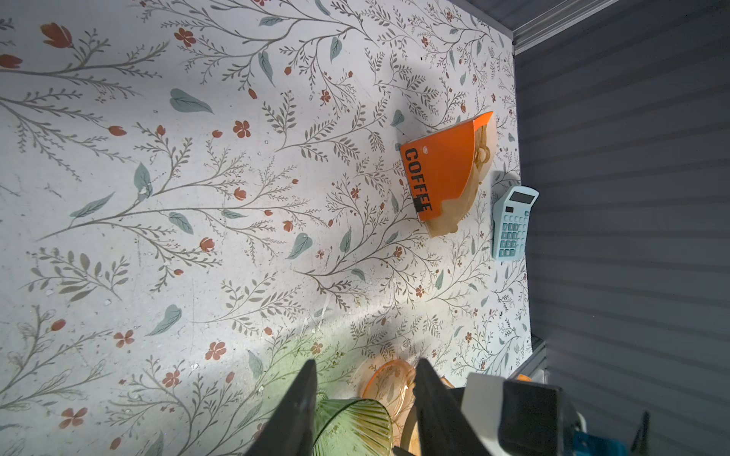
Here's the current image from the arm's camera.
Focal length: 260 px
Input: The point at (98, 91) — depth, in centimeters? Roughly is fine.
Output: Maybe 20 centimeters.
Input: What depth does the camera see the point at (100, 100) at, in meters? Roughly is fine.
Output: Roughly 0.20 meters from the viewpoint.
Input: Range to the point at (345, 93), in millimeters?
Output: Estimated at 324 millimeters.
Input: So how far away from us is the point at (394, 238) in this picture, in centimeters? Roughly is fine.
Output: That's 37 centimeters.
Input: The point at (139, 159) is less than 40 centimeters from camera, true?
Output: Yes.
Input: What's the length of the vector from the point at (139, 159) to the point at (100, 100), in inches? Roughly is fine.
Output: My estimate is 2 inches.
